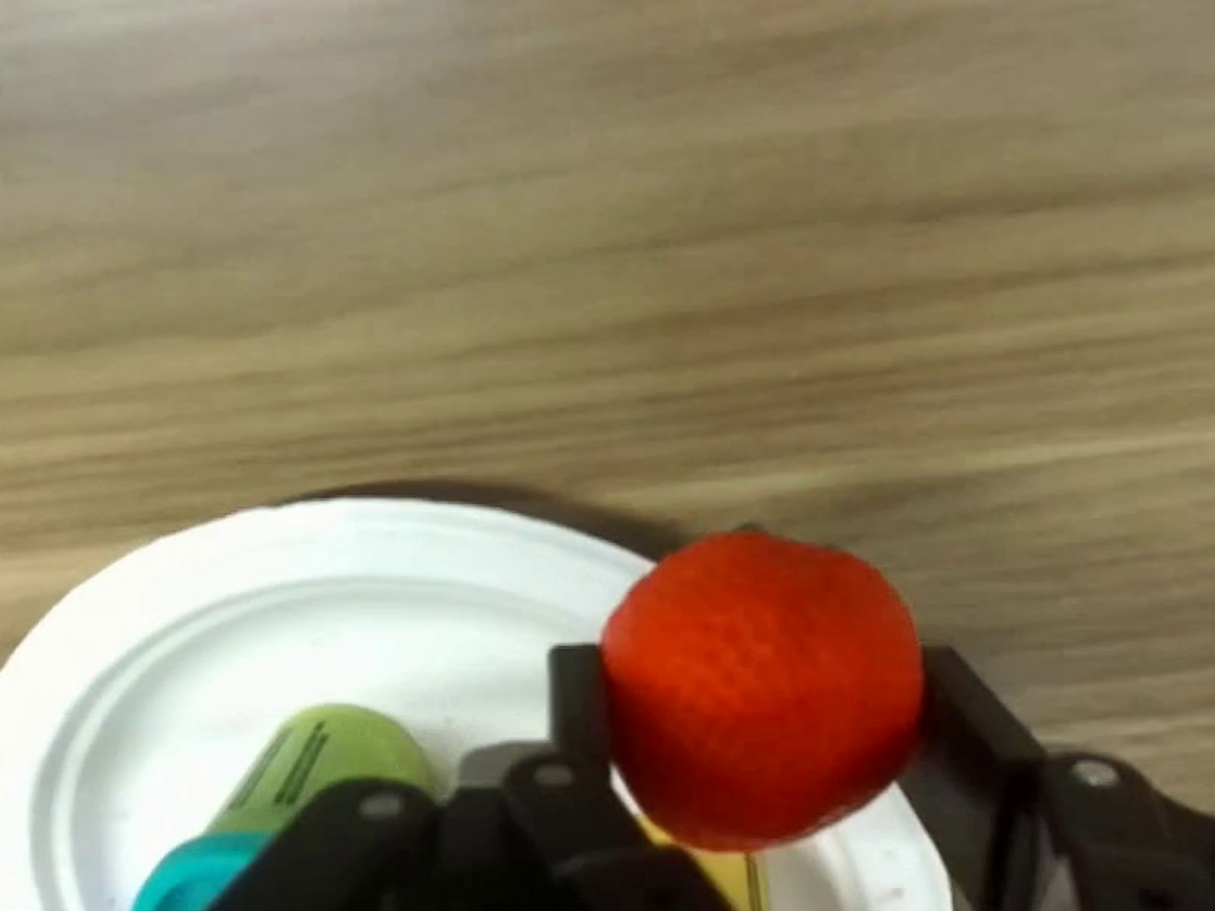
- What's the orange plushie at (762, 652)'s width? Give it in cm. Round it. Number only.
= 4
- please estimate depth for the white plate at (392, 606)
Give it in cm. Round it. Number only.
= 23
